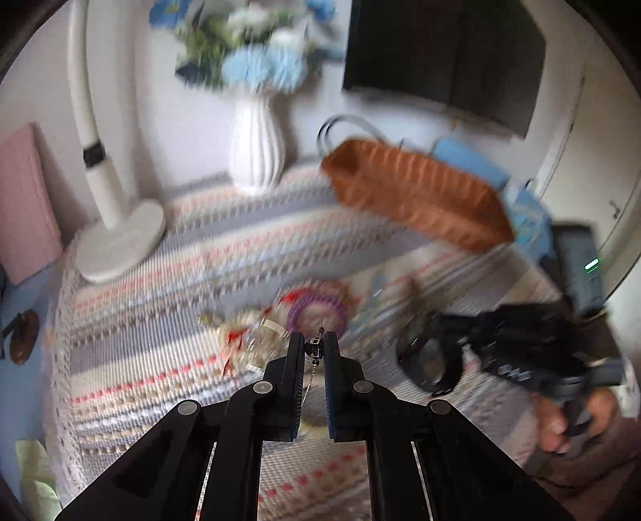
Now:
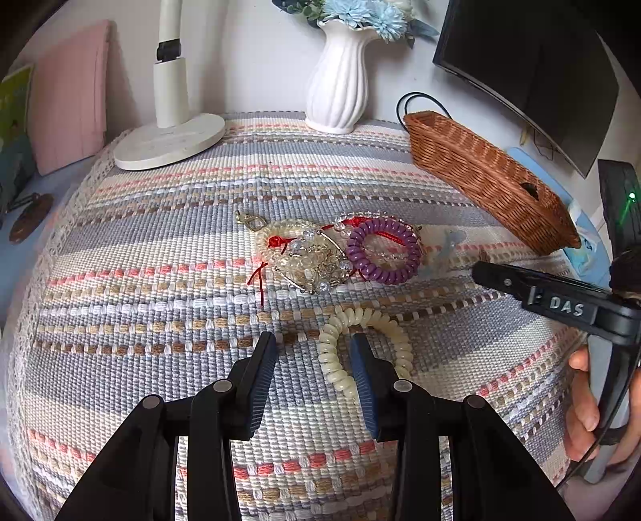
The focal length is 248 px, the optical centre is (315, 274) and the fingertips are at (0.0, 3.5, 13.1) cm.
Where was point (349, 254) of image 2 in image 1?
[290, 331]
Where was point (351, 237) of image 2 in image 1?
[288, 315]
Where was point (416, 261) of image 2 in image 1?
[345, 320]
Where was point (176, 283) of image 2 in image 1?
[173, 385]
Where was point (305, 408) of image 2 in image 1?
[284, 450]
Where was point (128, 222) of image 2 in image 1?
[116, 338]
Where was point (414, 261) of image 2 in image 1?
[344, 321]
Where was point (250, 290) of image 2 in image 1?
[226, 379]
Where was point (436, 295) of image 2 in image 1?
[367, 342]
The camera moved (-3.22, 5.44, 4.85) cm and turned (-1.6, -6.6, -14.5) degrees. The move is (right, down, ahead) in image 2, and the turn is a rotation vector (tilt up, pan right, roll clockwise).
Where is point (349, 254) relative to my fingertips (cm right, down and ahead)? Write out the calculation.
Same point in image 1: (290, 331)
Lens distortion: small
Without the rotation = (290, 331) rotated by (1.6, 6.6, 14.5) degrees = (306, 319)
Shift in y = 319 - 254 = 65 px
Pixels from centre = 319 - 274 = 45 px
Depth = (focal length * move down - pixels from centre * move ahead) / shift = (248 * 5.44 - 45 * 4.85) / 65 = (1349.12 - 218.25) / 65 = 1130.87 / 65 = 17.4 cm
Right of the camera = (x - centre x) * depth / focal length = (349 - 315) * 17.4 / 248 = 2.4 cm
Down from the camera = (y - centre y) * depth / focal length = (254 - 274) * 17.4 / 248 = -1.4 cm
Offset = (right, down, depth) - fingertips = (2.4, -1.4, 17.4) - (0.0, 3.5, 13.1) = (2.4, -4.9, 4.3) cm
Would the fingertips close on that exact spot? no
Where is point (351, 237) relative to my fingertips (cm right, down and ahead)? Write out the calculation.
Same point in image 1: (288, 315)
Lens distortion: small
Without the rotation = (288, 315) rotated by (1.6, 6.6, 14.5) degrees = (308, 303)
Shift in y = 303 - 237 = 66 px
Pixels from centre = 303 - 274 = 29 px
Depth = (focal length * move down - pixels from centre * move ahead) / shift = (248 * 5.44 - 29 * 4.85) / 66 = (1349.12 - 140.65) / 66 = 1208.47 / 66 = 18.3 cm
Right of the camera = (x - centre x) * depth / focal length = (351 - 315) * 18.3 / 248 = 2.7 cm
Down from the camera = (y - centre y) * depth / focal length = (237 - 274) * 18.3 / 248 = -2.7 cm
Offset = (right, down, depth) - fingertips = (2.7, -2.7, 18.3) - (0.0, 3.5, 13.1) = (2.7, -6.2, 5.2) cm
Would the fingertips close on that exact spot? no
